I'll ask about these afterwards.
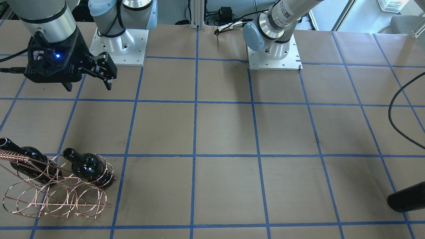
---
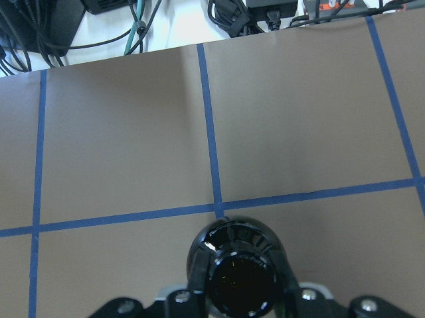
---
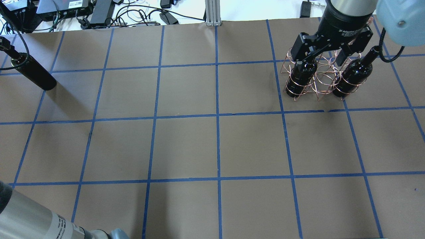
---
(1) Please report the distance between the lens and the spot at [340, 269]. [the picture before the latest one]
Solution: It's roughly 13.7 inches from the lens.
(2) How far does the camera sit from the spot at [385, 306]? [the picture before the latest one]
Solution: Its depth is about 4.0 inches.
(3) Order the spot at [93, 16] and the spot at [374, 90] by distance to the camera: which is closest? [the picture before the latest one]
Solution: Going with the spot at [374, 90].
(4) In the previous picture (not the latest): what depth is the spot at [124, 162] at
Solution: 16.1 inches, roughly.
